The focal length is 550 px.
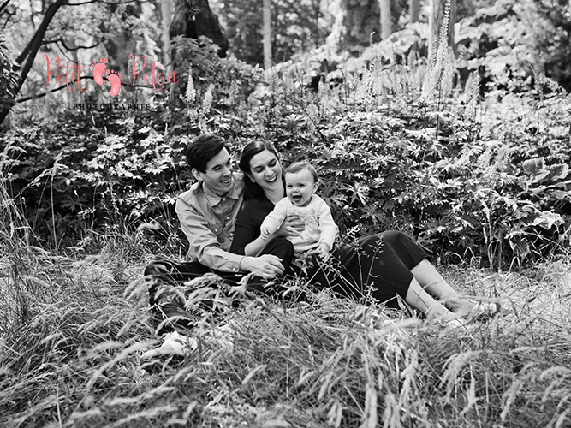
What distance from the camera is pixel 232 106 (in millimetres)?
4895

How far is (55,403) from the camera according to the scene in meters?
1.78

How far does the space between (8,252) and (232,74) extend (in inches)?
139

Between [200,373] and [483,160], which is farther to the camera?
[483,160]

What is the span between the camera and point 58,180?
454cm

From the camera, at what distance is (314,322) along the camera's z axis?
7.10 ft

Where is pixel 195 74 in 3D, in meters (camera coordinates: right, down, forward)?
(-0.86, -1.34, 5.27)

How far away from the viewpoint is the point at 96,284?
2.90 metres

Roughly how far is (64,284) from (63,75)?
7.62m

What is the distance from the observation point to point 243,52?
24047 millimetres

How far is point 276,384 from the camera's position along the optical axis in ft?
6.06

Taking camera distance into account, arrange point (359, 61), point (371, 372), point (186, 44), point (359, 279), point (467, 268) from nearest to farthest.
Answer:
point (371, 372), point (359, 279), point (467, 268), point (186, 44), point (359, 61)

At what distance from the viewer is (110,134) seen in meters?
5.02

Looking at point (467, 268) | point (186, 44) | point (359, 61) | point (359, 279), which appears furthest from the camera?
point (359, 61)

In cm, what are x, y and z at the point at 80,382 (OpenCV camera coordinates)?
(-79, 65, 211)

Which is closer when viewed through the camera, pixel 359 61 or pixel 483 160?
pixel 483 160

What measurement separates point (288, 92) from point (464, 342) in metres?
3.59

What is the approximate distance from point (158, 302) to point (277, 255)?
636 millimetres

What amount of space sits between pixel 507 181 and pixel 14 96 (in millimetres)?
4130

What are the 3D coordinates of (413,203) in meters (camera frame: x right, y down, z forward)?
(0.92, -0.08, 3.96)

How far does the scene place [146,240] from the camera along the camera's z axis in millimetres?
3935

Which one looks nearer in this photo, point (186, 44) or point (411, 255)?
point (411, 255)

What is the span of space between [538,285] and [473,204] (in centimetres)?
89
